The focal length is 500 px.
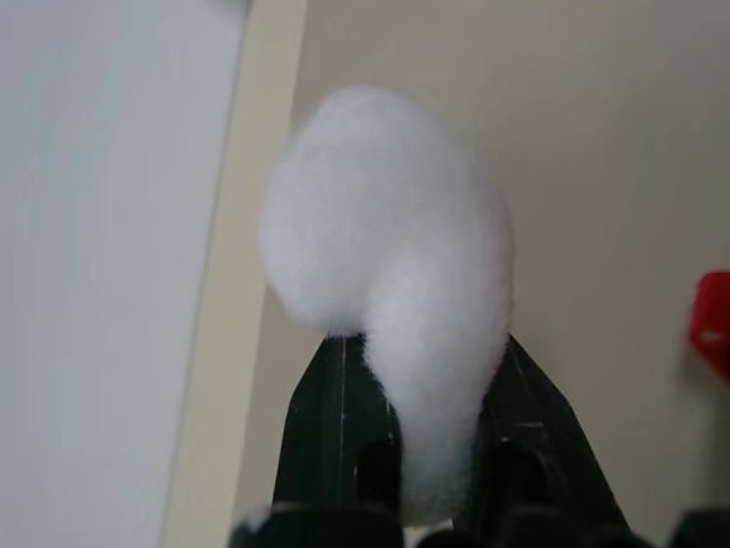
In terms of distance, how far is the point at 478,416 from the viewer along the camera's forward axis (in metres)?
0.06

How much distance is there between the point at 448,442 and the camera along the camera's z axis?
61mm

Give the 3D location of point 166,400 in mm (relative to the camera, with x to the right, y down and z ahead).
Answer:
(-233, 149, 589)

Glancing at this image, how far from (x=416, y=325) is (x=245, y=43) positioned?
2.154ft

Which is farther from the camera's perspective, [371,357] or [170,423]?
[170,423]

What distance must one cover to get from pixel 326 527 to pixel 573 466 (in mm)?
29

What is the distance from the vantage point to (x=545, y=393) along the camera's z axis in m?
0.06

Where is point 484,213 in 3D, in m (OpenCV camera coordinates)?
(0.016, -0.008, 0.065)

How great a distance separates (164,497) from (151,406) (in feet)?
0.36

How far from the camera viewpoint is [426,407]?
61 millimetres

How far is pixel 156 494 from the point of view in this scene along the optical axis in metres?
0.58

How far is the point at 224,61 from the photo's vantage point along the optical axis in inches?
24.56

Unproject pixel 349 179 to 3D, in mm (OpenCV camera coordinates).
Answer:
(-2, -12, 65)

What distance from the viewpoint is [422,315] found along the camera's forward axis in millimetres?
61

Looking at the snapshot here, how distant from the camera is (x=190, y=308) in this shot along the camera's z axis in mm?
601

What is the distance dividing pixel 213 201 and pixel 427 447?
1.965 feet

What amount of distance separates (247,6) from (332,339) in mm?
685

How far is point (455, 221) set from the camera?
0.06 m

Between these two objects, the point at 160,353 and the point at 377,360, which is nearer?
the point at 377,360
